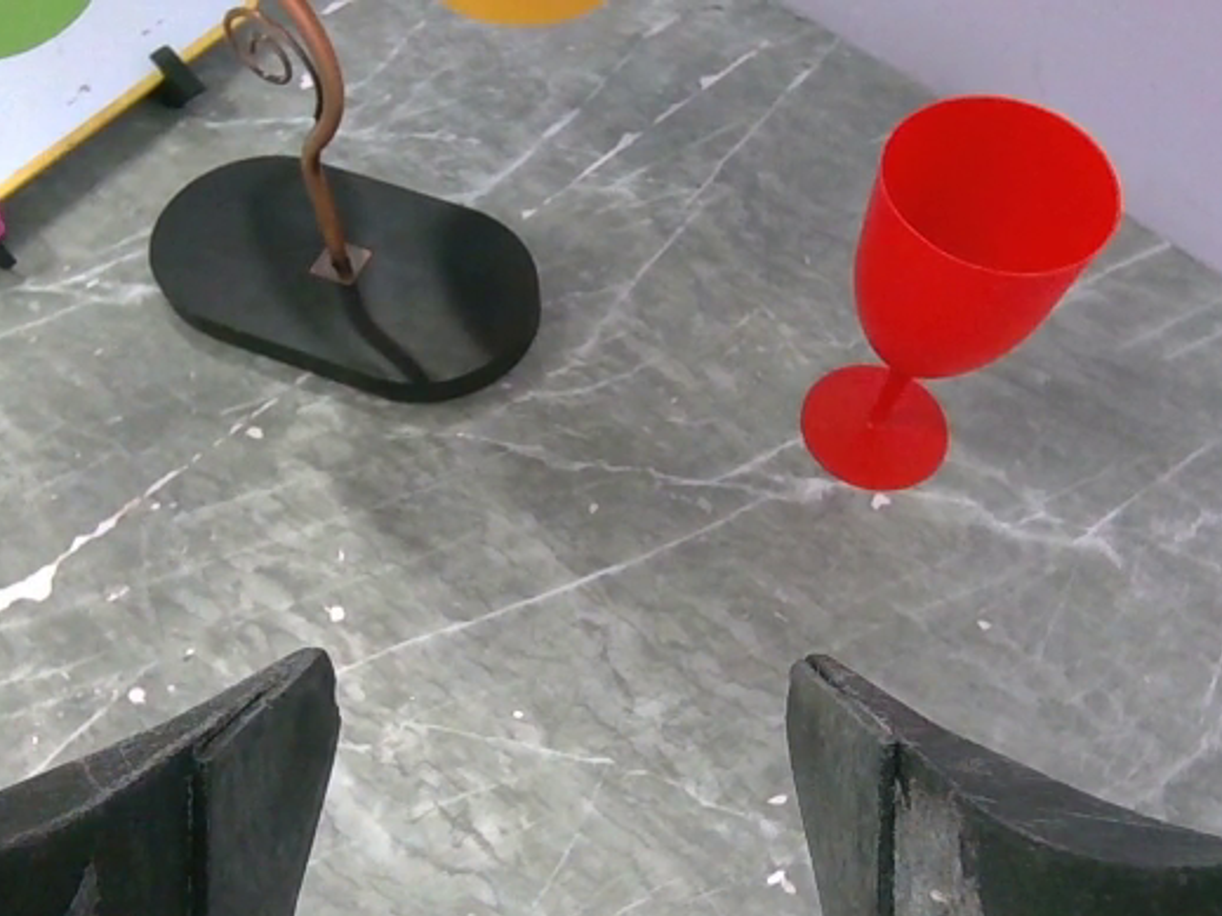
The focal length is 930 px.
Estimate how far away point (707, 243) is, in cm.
52.4
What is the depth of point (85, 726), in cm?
40.7
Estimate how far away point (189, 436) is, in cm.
46.9
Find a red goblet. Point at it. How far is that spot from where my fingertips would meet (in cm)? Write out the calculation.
Where the fingertips would meet: pixel (577, 663), depth ≈ 14.9 cm
Red goblet: pixel (994, 201), depth ≈ 36.2 cm
Ahead = object depth − fingertip depth = 36.2 − 14.9 = 21.3 cm
Right of the fingertips ≈ 16.0 cm
Down from the fingertips ≈ -15.7 cm
Total distance = √(ahead² + right² + down²) = √(21.3² + 16.0² + (-15.7)²) = 30.9 cm
